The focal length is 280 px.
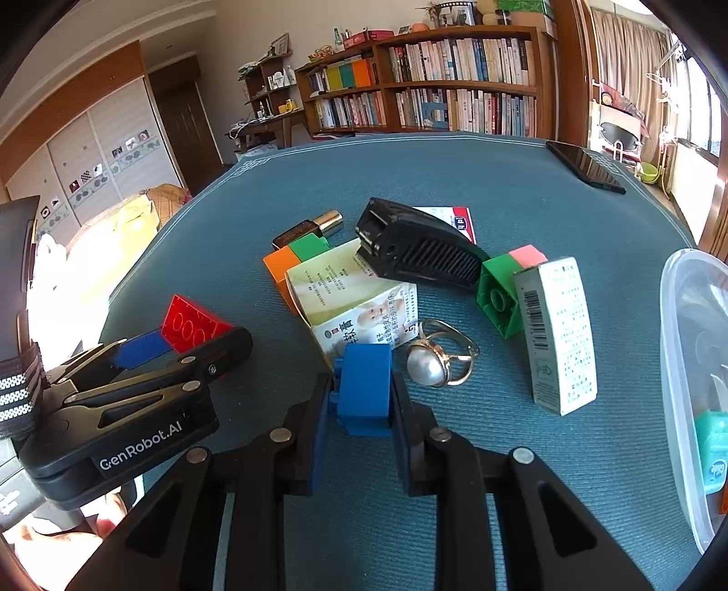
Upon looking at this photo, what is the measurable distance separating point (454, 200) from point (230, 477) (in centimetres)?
26.0

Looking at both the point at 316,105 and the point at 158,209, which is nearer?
the point at 158,209

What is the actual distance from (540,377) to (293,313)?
0.472ft

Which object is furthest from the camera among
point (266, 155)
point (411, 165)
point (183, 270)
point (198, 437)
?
point (266, 155)

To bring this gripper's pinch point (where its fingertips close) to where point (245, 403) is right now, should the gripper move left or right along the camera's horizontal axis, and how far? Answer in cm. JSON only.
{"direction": "left", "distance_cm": 6.3}

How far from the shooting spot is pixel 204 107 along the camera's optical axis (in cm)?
321.2

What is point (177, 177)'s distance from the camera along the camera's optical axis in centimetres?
261.7

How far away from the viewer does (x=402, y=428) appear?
8.3 centimetres

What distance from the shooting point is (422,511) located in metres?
0.090

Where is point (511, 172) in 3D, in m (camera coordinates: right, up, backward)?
(0.180, 0.165, -0.266)

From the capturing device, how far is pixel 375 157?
1.151 ft

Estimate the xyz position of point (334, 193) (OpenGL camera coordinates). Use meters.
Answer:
(-0.027, 0.129, -0.287)

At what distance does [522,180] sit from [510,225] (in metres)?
0.112

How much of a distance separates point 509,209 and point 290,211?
21.8 cm

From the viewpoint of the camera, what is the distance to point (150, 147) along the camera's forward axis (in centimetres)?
217.0

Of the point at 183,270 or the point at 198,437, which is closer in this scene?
the point at 198,437

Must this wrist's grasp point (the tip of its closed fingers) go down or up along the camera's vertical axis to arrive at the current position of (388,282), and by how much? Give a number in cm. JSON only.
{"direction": "up", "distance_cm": 4.8}

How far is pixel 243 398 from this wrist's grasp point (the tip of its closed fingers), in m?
0.067

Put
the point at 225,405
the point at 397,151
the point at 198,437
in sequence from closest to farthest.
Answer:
the point at 198,437, the point at 225,405, the point at 397,151

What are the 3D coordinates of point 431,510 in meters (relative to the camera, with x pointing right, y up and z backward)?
(0.029, -0.080, -0.089)

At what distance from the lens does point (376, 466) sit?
0.351 ft

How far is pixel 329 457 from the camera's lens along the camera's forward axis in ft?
0.372

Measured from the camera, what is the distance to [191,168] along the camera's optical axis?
11.513ft

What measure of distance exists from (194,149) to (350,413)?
5099 millimetres

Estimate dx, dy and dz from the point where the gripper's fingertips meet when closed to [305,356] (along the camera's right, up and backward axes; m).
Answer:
(-0.031, 0.011, -0.023)

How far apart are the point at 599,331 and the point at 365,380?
5.53 inches

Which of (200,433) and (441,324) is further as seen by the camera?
(441,324)
